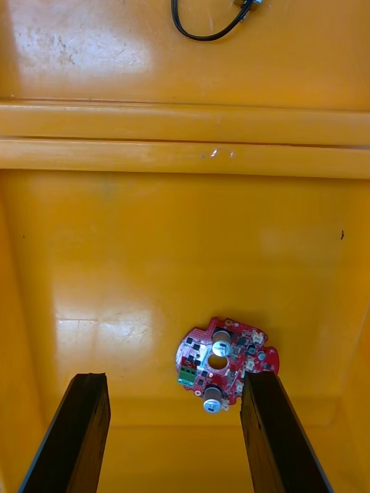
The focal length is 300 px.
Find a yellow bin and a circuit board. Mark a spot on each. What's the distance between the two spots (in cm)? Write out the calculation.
Yellow bin: pixel (132, 183), depth ≈ 21.7 cm
Circuit board: pixel (196, 365), depth ≈ 26.2 cm
Difference across the image ≈ 15.7 cm
Depth difference = 26.2 - 21.7 = 4.5 cm
Distance = √(difference across the image² + depth difference²) = √(15.7² + 4.5²) = 16.3 cm
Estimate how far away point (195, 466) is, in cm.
28.7
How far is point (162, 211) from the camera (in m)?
0.23
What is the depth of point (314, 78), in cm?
19.7
